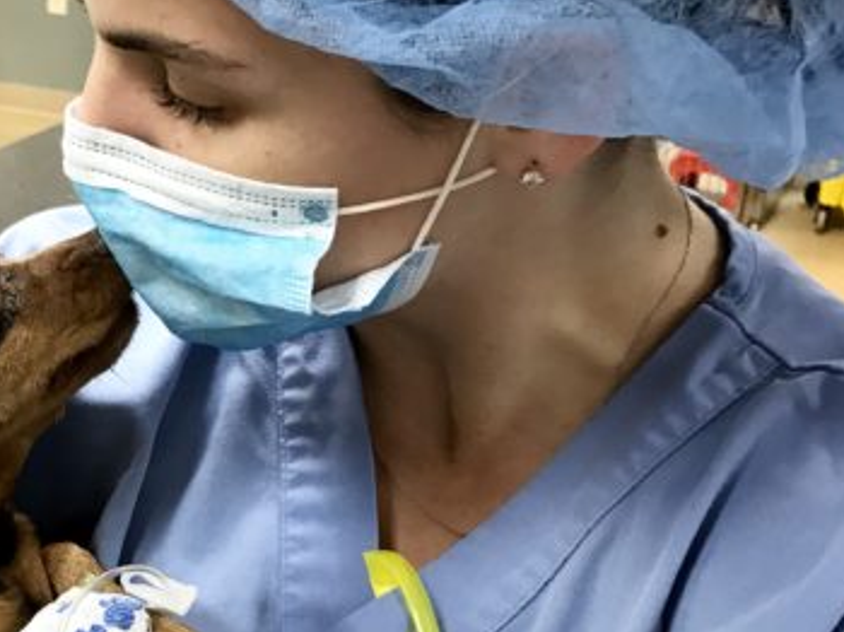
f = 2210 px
By my estimate, the blue face mask @ 237,242 is 64.7 cm from the camera.
By my estimate, the yellow clip on scrub @ 418,611 is 66.0 cm from the camera.
Behind point 813,25, at a greater camera distance, sits point 242,577, by 10.6 cm.
Looking through the camera, point 30,367 is about 75.5 cm away.
By my estimate, point 587,334 is 67.1 cm from the camera.
